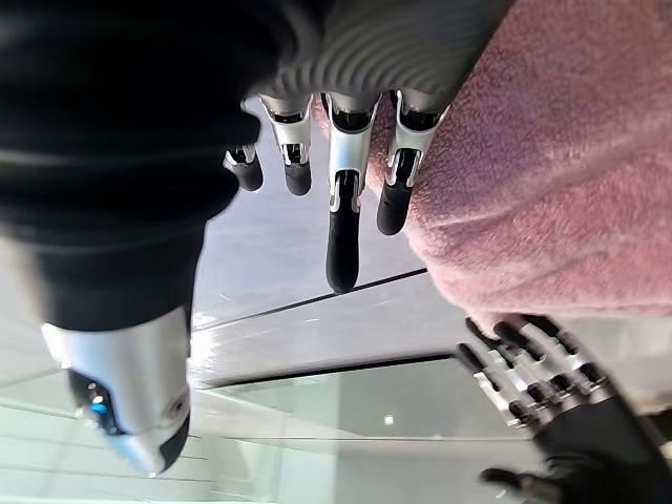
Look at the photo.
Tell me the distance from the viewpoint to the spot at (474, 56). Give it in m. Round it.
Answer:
0.08
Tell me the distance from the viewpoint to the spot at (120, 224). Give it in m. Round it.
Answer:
0.05
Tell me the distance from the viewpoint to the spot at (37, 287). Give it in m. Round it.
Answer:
0.06
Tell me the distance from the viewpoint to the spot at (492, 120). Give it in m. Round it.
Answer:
0.13
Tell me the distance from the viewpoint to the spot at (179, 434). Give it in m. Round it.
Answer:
0.09
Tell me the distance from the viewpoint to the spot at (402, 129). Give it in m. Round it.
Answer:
0.11
